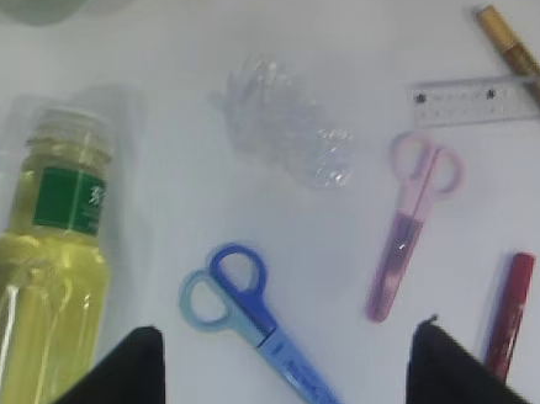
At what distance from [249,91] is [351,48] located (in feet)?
0.25

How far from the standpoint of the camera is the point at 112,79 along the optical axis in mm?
344

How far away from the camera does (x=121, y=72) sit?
1.135ft

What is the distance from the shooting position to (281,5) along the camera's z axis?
1.241 feet

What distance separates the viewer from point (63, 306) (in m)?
0.27

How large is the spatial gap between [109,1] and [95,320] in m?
0.18

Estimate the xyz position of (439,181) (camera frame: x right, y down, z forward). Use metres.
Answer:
(0.109, -0.013, 0.391)

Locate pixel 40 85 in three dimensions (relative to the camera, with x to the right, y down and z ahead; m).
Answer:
(-0.125, -0.063, 0.333)

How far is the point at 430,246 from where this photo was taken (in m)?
0.38

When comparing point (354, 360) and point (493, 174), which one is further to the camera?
point (493, 174)

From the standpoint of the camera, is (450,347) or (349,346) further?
(349,346)

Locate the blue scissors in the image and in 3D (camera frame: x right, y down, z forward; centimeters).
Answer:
(264, 333), at (-0.3, 7.4, 34.2)

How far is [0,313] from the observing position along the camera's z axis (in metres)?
0.26

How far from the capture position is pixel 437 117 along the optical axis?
1.300 feet

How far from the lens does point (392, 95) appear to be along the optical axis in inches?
15.38

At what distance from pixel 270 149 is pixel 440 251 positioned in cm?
12.7

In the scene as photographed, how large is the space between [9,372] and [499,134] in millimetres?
326

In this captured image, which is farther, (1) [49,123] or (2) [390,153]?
(2) [390,153]
